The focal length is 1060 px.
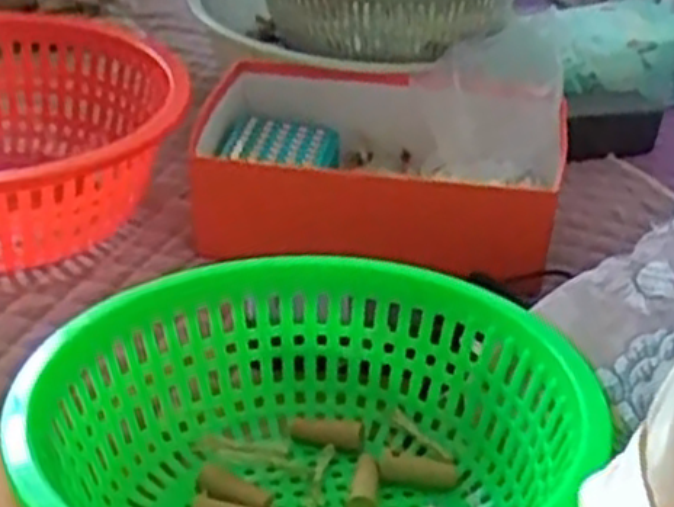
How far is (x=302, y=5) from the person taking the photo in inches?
40.41

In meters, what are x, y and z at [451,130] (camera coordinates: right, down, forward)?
(0.101, -0.109, 0.944)

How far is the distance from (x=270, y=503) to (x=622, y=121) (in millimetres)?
637

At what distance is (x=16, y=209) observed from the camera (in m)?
0.835

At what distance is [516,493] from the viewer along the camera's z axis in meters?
0.653

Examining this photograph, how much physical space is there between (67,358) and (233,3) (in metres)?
0.636

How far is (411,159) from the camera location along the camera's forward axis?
101.7 centimetres

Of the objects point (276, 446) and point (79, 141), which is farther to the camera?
point (79, 141)

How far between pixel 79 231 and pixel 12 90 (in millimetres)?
240

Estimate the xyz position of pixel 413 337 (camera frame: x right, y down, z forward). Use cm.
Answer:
(5.3, 5.8, 73.4)

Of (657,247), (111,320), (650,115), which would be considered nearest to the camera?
(111,320)

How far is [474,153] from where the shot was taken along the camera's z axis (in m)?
0.938

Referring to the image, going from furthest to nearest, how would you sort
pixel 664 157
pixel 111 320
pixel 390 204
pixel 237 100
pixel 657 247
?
pixel 664 157
pixel 237 100
pixel 390 204
pixel 657 247
pixel 111 320

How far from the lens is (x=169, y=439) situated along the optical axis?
28.14 inches

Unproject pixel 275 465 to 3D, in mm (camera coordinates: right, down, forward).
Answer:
(-41, 141, 700)

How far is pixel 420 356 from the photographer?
734mm

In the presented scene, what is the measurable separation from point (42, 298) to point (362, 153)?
1.118ft

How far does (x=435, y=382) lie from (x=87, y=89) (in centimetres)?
48.6

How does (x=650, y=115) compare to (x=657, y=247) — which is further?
(x=650, y=115)

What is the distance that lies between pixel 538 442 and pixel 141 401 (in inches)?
10.22

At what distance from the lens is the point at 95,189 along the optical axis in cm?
82.4

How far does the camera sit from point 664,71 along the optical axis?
116.6 cm
